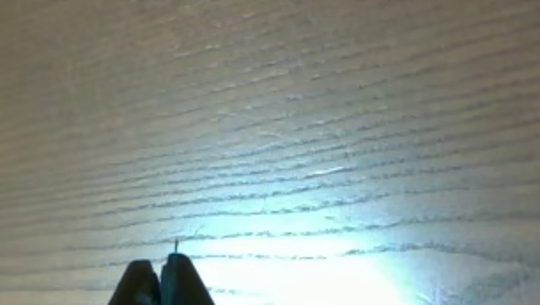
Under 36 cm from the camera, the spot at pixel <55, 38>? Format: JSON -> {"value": true}
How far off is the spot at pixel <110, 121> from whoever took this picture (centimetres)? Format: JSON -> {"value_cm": 23.9}
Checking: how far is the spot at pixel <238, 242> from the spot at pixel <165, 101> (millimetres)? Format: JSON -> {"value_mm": 65}
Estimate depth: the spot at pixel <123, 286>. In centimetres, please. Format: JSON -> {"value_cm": 8.3}
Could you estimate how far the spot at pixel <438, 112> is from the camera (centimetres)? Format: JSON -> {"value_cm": 21.9}
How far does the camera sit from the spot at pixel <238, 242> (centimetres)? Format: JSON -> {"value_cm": 24.3}
